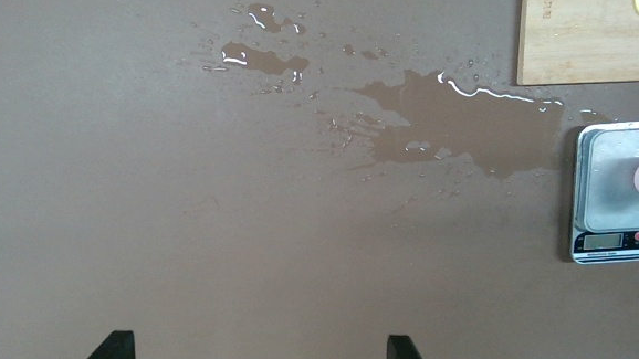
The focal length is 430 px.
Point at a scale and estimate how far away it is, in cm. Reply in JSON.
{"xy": [606, 202], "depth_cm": 59.1}
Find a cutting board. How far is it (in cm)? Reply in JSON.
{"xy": [578, 37], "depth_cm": 57.0}
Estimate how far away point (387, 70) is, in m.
0.594
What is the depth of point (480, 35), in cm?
58.2
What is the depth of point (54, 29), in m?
0.589
